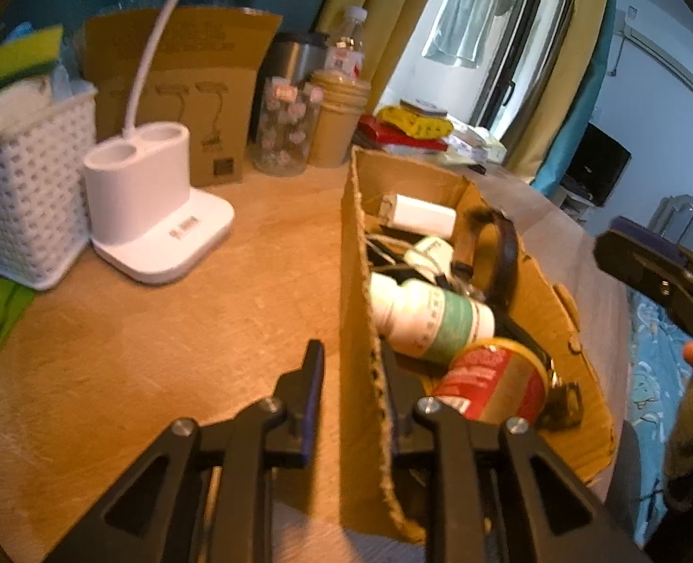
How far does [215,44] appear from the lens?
15.1 centimetres

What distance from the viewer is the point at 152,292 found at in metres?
0.154

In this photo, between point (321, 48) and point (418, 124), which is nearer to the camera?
point (321, 48)

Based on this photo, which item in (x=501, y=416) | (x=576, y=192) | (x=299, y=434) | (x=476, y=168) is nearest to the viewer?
(x=299, y=434)

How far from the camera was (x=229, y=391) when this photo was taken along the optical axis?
13.0cm

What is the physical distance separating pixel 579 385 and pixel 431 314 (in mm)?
93

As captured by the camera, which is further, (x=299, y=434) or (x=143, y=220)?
(x=143, y=220)

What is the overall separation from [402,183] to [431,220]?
0.051 m

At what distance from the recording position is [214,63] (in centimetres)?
16.8

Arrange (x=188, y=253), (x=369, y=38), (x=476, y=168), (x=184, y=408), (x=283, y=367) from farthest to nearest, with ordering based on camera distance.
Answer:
(x=476, y=168), (x=369, y=38), (x=188, y=253), (x=283, y=367), (x=184, y=408)

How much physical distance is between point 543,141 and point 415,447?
128.3cm

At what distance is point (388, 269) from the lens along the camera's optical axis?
19.7 centimetres

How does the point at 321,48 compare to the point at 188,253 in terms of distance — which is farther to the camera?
the point at 321,48

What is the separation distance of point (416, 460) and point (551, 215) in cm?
61.9

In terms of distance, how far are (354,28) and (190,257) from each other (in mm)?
383

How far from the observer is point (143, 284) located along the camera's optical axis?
15.5 centimetres

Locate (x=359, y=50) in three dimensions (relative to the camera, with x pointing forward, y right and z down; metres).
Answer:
(0.310, 0.018, -0.320)

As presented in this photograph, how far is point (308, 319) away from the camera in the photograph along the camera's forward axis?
177 millimetres

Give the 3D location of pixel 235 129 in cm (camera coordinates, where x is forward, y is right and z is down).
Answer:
(22.9, -10.3, -14.1)

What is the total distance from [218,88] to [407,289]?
0.222m

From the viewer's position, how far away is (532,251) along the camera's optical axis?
341 mm

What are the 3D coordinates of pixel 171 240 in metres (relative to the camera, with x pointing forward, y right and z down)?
(0.173, -0.121, -0.028)

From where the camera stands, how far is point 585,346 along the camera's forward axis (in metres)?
0.231
